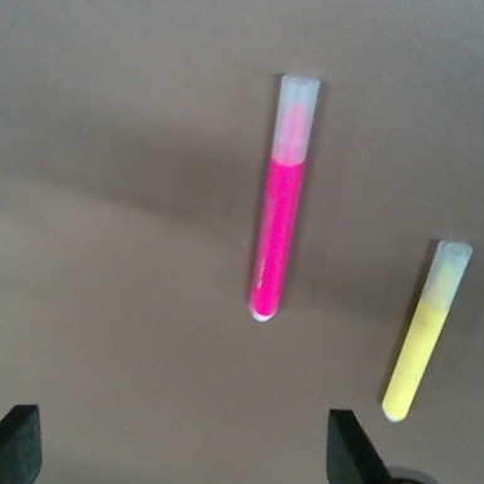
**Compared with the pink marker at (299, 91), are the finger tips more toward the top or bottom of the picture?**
bottom

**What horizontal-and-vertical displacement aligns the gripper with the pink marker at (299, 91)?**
45mm to the right, 126mm up

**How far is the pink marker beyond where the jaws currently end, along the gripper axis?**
47mm

